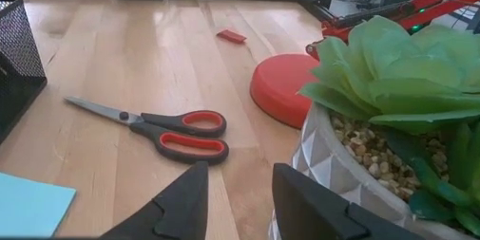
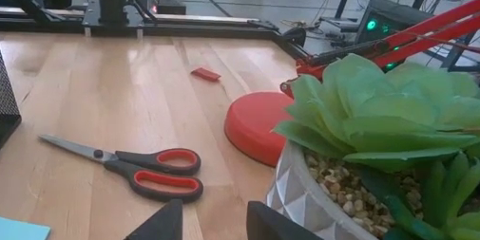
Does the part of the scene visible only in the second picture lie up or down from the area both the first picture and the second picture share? Up.
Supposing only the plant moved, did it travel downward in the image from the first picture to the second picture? Yes.
